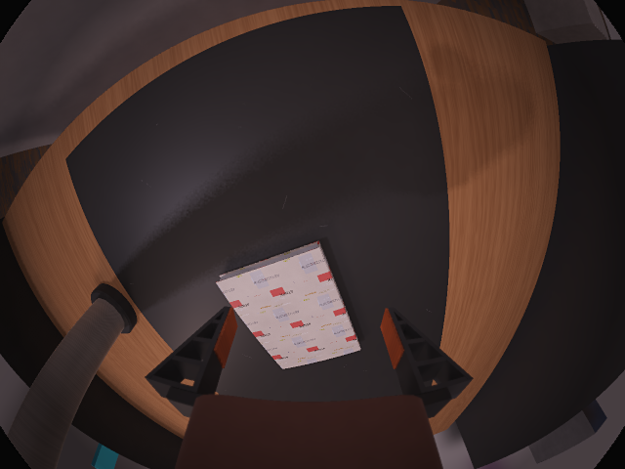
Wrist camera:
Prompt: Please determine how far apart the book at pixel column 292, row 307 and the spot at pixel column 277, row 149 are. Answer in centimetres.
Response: 16.3 centimetres

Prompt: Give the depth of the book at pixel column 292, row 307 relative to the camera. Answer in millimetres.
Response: 240 millimetres

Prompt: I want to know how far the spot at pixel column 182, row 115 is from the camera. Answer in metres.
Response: 0.167 metres

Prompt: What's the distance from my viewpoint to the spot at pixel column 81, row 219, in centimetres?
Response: 19.8 centimetres

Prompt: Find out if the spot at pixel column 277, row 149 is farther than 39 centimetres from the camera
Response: Nope

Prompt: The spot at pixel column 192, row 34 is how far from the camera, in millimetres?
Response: 312 millimetres

